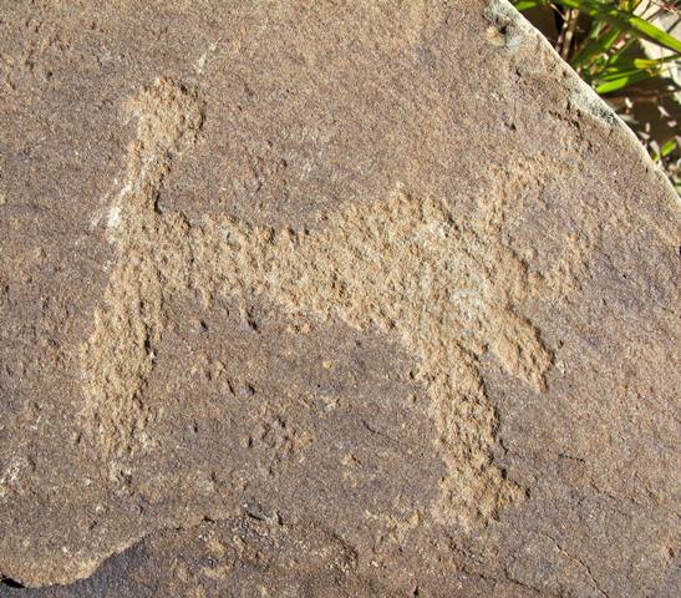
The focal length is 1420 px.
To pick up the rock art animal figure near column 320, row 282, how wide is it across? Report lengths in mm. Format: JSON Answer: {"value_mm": 170}
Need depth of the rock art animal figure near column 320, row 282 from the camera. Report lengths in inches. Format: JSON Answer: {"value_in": 21.2}
